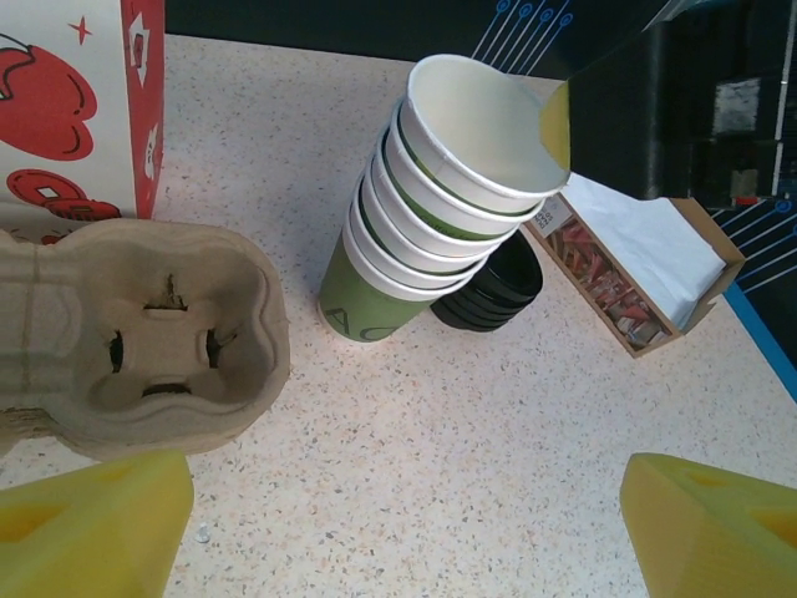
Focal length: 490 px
<question>How far is the pulp cup carrier @ (138,329) from my fingertips (cm)?</question>
<answer>20.5 cm</answer>
